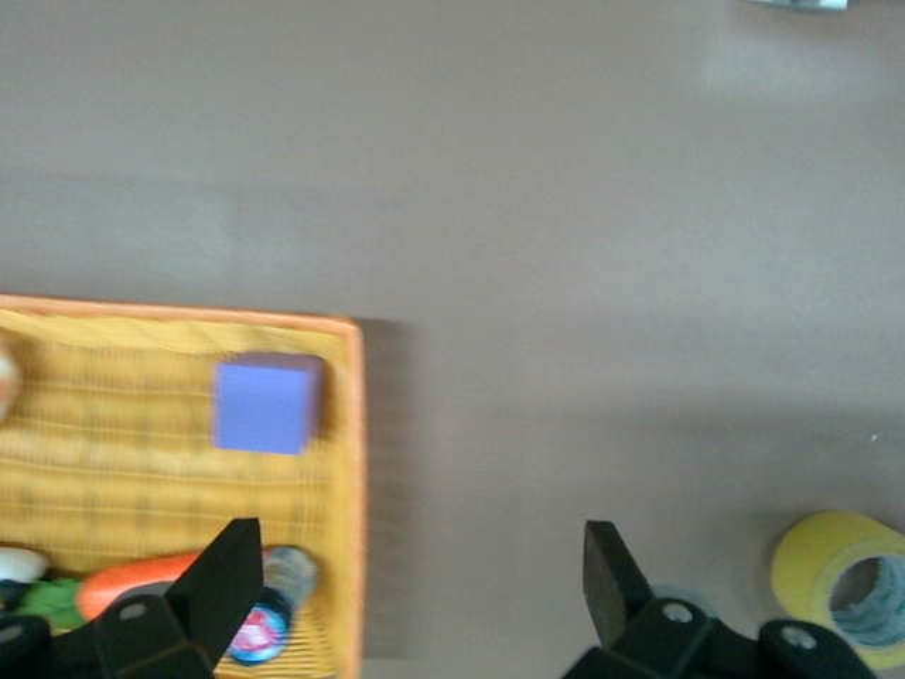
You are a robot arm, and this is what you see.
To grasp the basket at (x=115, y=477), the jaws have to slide left.
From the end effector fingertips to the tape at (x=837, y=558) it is 39.9 centimeters.
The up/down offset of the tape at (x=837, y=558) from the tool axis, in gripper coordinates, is 11.9 centimeters down.
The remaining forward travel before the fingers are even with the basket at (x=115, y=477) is 27.2 centimeters.
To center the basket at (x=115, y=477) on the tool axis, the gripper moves 26.8 centimeters to the left and 6.9 centimeters down.
